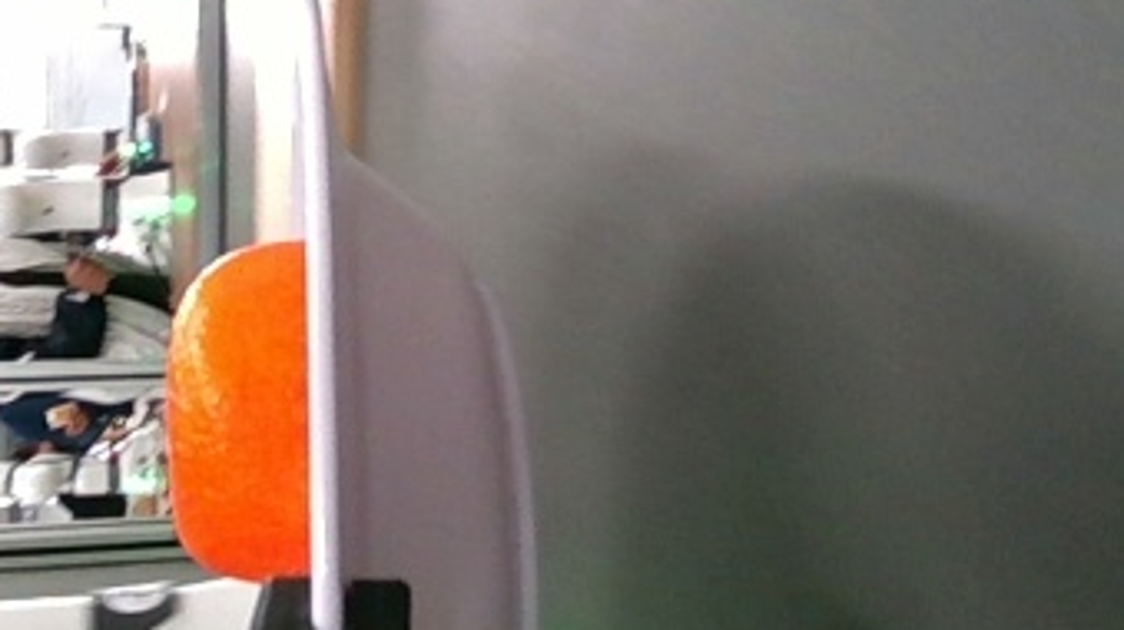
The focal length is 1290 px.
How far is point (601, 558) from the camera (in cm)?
35.1
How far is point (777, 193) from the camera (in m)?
0.260
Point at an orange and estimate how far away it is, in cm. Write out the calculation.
Pixel: (243, 409)
Opposite edges: (237, 250), (237, 578)
Span in pixels = 578 - 250 = 328 px
True span ≈ 5.9 cm
Depth = focal length × true span / span in pixels = 1290 × 5.9 / 328 = 23.2 cm
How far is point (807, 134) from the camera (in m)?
0.249
